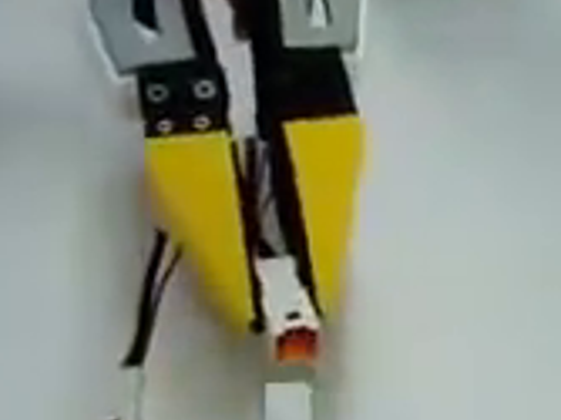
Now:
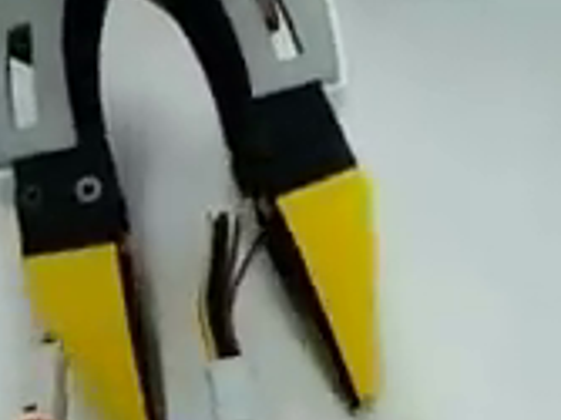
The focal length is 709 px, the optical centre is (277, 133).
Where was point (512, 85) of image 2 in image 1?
[539, 155]
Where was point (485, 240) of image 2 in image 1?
[489, 302]
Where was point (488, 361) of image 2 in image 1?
[473, 408]
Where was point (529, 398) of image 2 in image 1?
out of view
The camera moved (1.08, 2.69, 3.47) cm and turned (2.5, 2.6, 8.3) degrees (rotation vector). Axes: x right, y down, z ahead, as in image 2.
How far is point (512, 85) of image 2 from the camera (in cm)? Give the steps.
In image 1: (539, 155)
Lens distortion: too large to triangulate
Depth by eye ≈ 27.6 cm
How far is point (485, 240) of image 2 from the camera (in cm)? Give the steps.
In image 1: (489, 302)
Lens distortion: too large to triangulate
Depth by eye ≈ 19.4 cm
